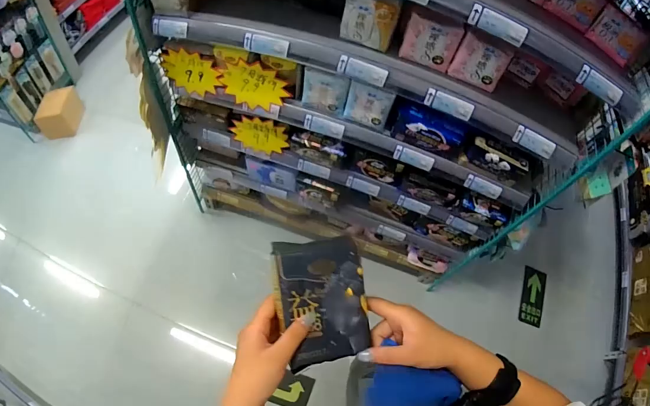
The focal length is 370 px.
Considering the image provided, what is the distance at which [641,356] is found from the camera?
1.711ft

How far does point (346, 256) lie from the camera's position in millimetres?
375

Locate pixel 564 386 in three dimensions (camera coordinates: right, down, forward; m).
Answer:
(1.328, 0.954, 1.491)

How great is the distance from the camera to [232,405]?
11.97 inches

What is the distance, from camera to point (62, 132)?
171.3 cm

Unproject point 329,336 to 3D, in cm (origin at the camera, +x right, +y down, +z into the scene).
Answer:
(0.4, 13.5, 35.1)

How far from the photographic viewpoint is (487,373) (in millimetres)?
337

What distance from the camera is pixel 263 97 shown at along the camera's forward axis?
811 millimetres

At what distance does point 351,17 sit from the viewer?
23.59 inches

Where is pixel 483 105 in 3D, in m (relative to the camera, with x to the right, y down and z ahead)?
(0.297, -0.196, 0.634)

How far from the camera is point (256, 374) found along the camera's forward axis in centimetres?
31.2

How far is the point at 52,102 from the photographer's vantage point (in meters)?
1.56

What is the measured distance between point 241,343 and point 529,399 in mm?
329
